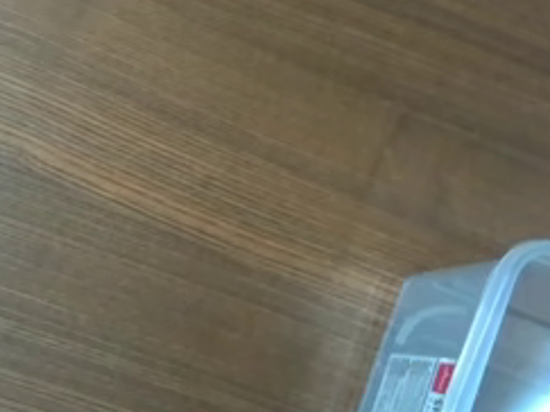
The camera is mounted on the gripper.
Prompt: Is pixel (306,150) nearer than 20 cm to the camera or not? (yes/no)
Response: no

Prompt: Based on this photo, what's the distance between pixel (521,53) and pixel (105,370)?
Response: ~26.7 cm

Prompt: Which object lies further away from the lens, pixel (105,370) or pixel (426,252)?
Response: pixel (426,252)

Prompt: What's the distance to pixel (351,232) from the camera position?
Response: ~37.5 cm

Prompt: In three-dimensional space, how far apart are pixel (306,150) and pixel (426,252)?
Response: ~7.8 cm

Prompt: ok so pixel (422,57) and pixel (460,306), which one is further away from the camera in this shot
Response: pixel (422,57)

